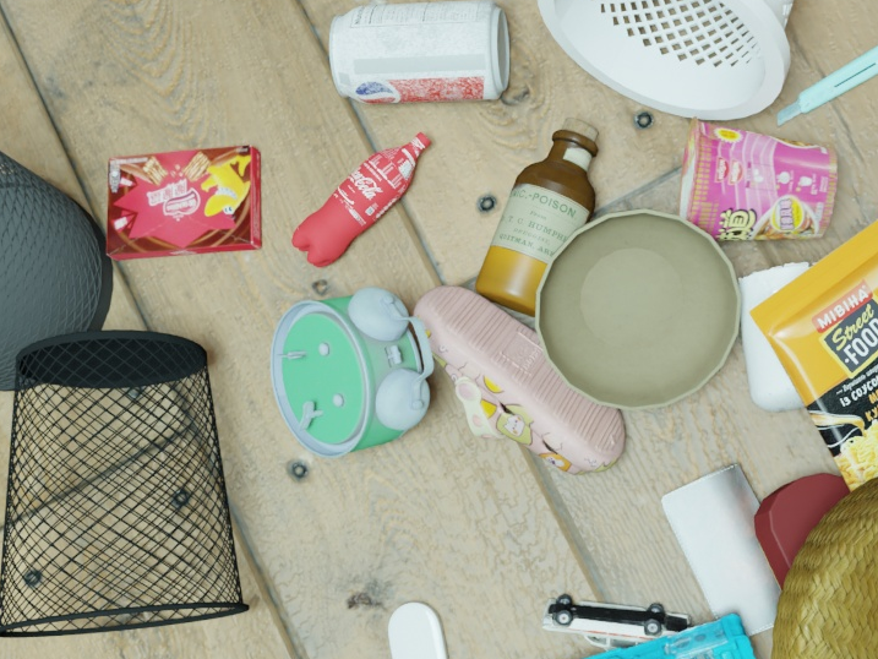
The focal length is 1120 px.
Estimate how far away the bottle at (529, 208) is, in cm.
89.4
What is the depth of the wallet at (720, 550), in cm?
86.5
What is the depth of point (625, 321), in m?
0.825
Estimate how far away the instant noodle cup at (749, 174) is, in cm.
86.3
